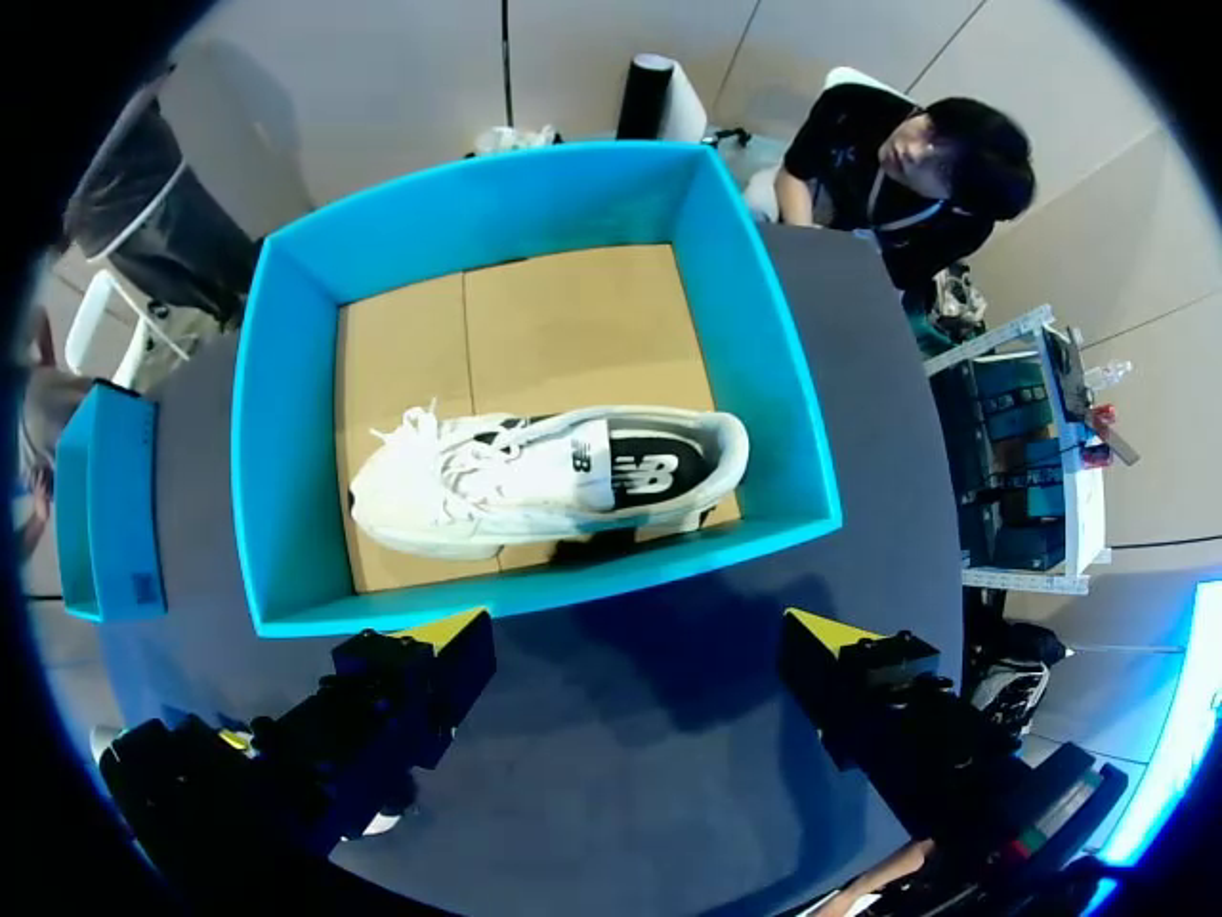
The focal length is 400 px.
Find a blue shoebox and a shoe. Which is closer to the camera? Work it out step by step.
Blue shoebox: pixel (468, 214), depth ≈ 26.0 cm
Shoe: pixel (461, 488), depth ≈ 23.4 cm
Comparison: 23.4 < 26.0
Answer: shoe
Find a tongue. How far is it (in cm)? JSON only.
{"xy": [562, 469], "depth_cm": 22.8}
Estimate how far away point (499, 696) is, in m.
0.298
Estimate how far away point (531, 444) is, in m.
0.236
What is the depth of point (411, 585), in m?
0.293
